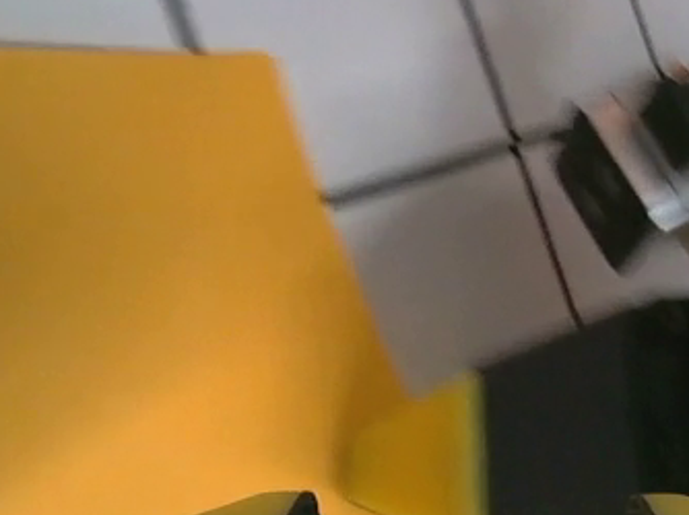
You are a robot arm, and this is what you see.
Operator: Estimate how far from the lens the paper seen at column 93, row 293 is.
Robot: 6.9 inches from the camera.
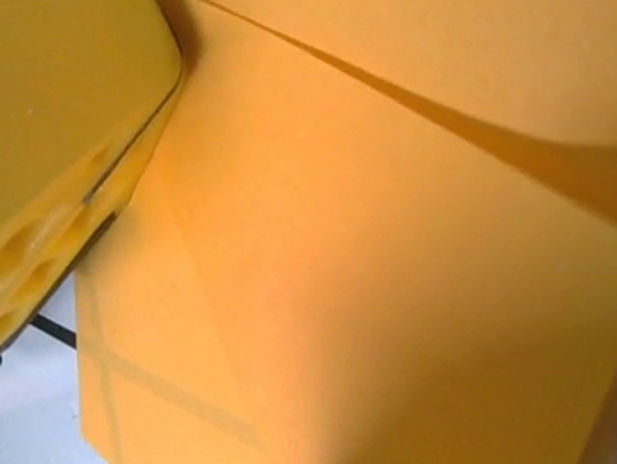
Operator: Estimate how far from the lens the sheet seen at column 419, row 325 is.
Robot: 2.9 inches from the camera.
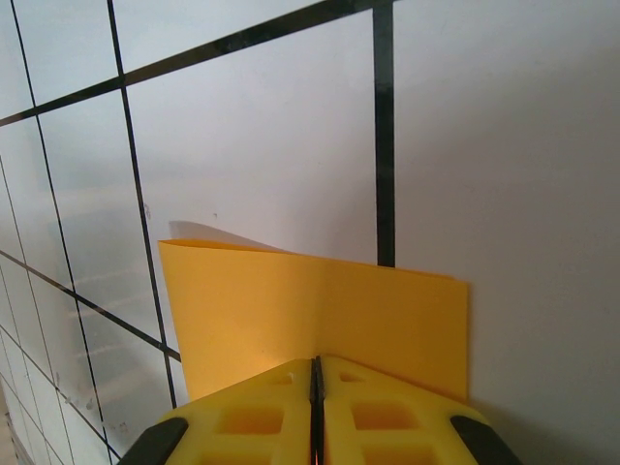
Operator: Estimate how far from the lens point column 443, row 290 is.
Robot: 2.7 inches from the camera.
